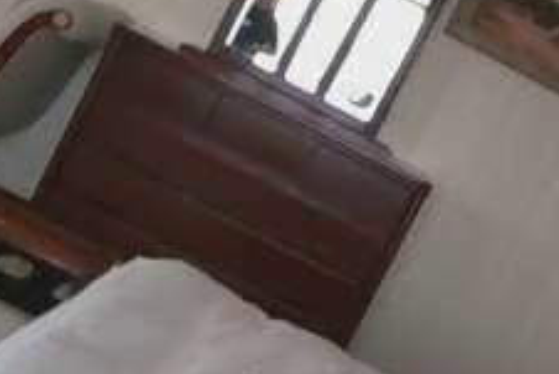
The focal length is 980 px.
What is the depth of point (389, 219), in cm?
331.3
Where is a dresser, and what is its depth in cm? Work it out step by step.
Pixel: (186, 159)
Endpoints: (77, 109), (386, 264)
Size in pixels = √((386 - 77)² + (264 - 109)²) = 346 px
Actual size ≈ 115.2 cm
Distance from the camera = focal length × actual size / size in pixels = 980 × 115.2 / 346 = 326.3 cm
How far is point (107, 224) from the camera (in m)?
3.259
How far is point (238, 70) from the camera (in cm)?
360.6
